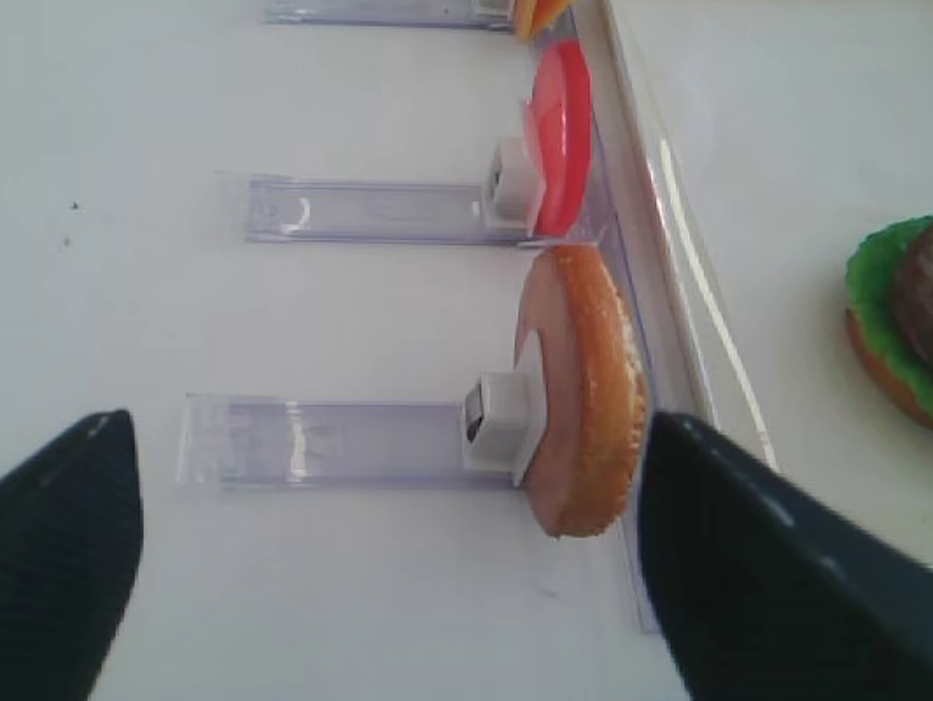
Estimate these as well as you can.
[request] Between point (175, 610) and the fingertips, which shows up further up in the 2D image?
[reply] the fingertips
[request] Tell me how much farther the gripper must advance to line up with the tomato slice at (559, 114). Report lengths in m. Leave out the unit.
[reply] 0.237
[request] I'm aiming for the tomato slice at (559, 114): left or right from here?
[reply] right
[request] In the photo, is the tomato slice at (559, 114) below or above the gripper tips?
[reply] above
